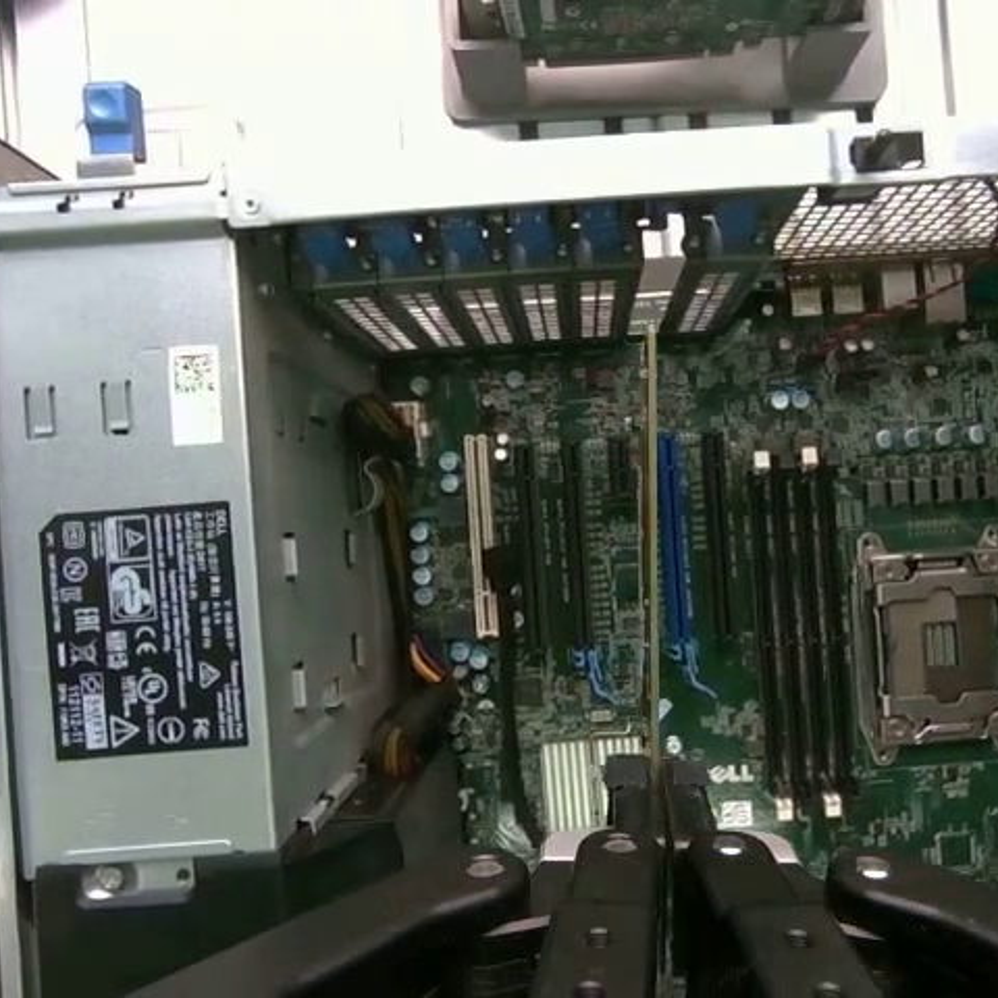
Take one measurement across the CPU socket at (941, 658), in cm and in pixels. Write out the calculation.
True size ≈ 8.3 cm
Edge pixels: (936, 552), (946, 741)
Size in pixels = √((946 − 936)² + (741 − 552)²) = 189 px
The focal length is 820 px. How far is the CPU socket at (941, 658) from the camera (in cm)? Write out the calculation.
Depth = focal length × true size ÷ size in pixels = 820 × 8.3 ÷ 189 = 36.0 cm
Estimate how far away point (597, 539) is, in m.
0.360
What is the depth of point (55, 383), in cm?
21.2
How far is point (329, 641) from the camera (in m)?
0.270
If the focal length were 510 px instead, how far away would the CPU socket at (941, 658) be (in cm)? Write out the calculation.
Depth = focal length × true size ÷ size in pixels = 510 × 8.3 ÷ 189 = 22.4 cm
